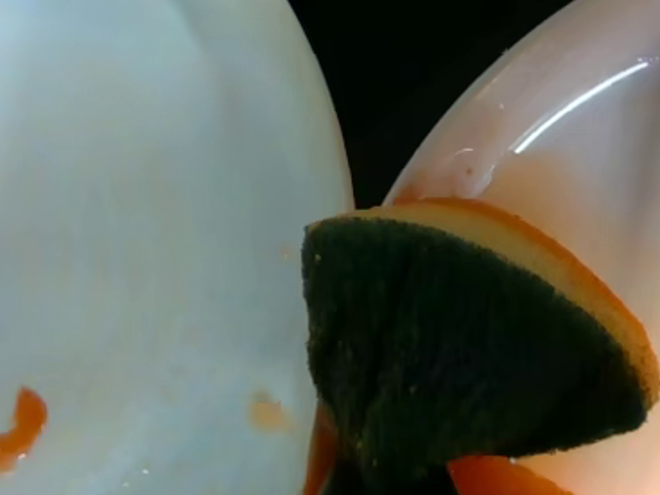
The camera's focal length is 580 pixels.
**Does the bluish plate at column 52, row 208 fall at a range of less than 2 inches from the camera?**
No.

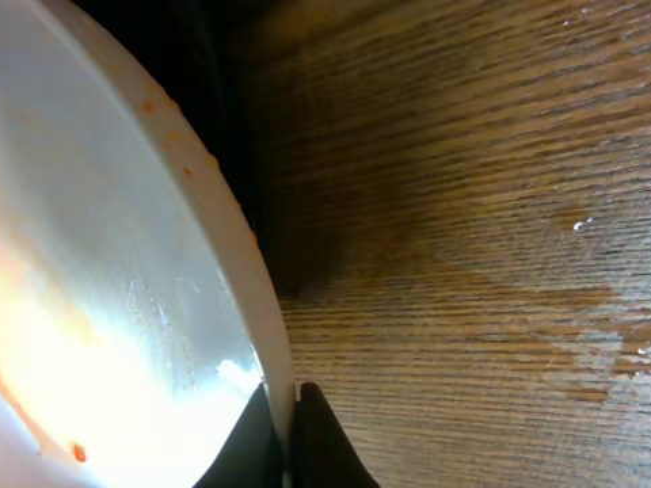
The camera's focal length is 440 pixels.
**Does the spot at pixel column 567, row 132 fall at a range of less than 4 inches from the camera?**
Yes.

